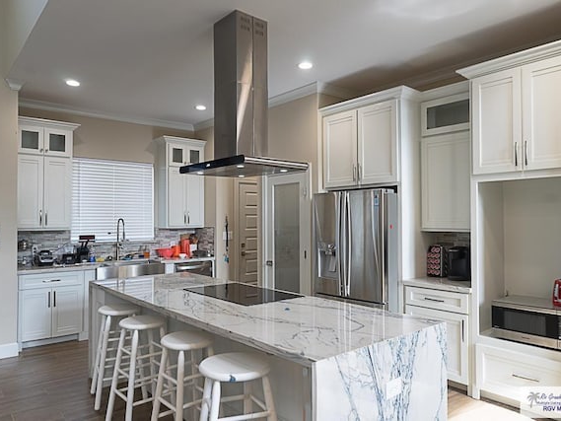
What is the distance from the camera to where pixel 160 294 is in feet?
9.79

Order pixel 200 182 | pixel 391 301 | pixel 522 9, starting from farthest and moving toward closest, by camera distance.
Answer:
1. pixel 200 182
2. pixel 391 301
3. pixel 522 9

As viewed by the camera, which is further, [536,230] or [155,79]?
[155,79]

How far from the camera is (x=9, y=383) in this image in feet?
12.1

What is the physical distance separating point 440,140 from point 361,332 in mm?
2502

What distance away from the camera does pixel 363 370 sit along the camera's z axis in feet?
5.71

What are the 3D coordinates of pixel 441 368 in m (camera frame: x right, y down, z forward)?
(0.81, 0.79, 2.13)

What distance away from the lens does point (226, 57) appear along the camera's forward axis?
3.12m

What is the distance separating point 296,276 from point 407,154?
1.81 m

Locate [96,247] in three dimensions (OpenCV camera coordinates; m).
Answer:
(-2.52, 0.51, 5.77)

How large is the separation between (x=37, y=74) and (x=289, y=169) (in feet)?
9.79

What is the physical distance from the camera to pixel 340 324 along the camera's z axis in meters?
2.10

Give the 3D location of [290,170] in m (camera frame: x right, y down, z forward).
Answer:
(0.07, -0.30, 3.14)

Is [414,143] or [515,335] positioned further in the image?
[414,143]

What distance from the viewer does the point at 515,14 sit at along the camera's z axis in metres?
3.08

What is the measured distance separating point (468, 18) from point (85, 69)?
3446 mm

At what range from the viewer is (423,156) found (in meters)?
3.99

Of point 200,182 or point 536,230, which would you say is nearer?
point 536,230

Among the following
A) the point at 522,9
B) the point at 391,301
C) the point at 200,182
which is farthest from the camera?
the point at 200,182

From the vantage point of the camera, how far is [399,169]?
3866mm

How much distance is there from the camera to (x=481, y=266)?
341cm

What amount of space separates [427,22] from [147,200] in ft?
14.8

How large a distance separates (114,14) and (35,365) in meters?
3.37
